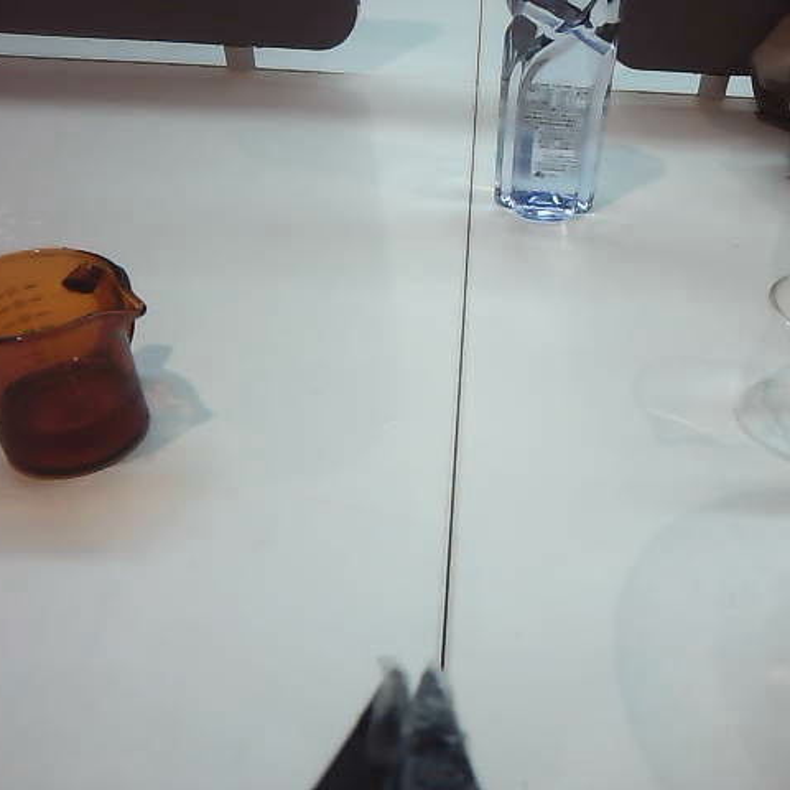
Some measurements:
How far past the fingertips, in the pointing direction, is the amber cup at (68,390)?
14.9 cm.
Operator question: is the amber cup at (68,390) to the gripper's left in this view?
Yes.
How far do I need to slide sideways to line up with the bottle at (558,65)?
4.0 cm to the right.
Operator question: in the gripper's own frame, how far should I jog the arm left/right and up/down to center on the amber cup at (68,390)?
13.3 cm to the left / 4.9 cm down.
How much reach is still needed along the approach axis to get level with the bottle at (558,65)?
36.3 cm.
